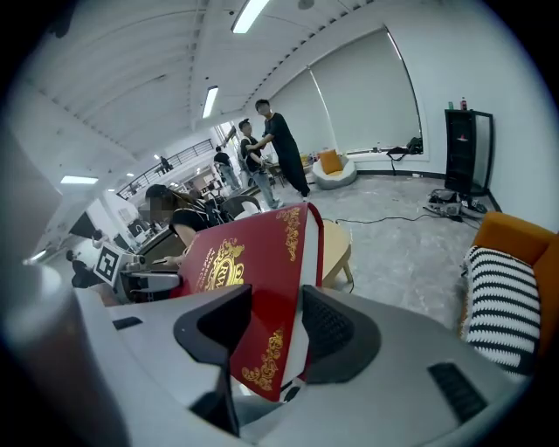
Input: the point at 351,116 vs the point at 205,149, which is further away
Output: The point at 205,149.
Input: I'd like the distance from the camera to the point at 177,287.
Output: 0.18m.
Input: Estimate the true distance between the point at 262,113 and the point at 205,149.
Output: 3.43m.
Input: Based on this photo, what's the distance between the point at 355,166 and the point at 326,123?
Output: 1.24m.
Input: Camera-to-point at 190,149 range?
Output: 3.65m.
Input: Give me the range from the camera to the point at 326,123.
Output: 2.47m.
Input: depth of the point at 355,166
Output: 2.29m.
